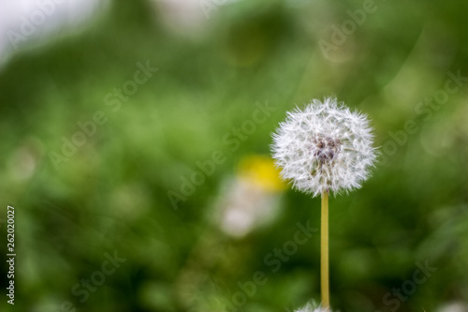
true width of the white seed puff @ column 324, row 147: 1.6 inches
the seed head center_width: 0.4 inches
the dandelion stem @ column 325, row 251 est. width: 0.1 inches
